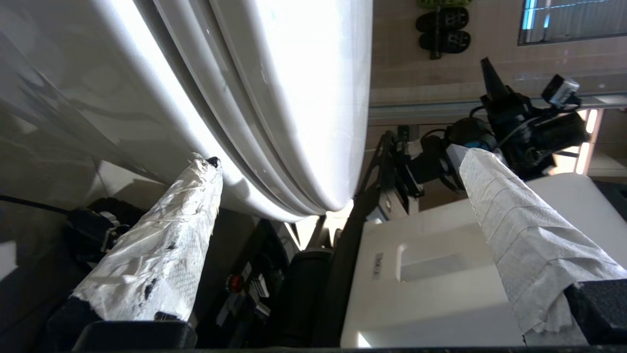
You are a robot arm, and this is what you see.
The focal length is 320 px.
[request] what is distance of the surface at <481, 258> to the camera
[reply] Looks like 35.9 cm.
[request] what is distance of the surface at <416, 60> to the camera
[reply] Looks like 151.3 cm.
[request] what is distance of the surface at <483, 293> to the camera
[reply] Looks like 27.5 cm.
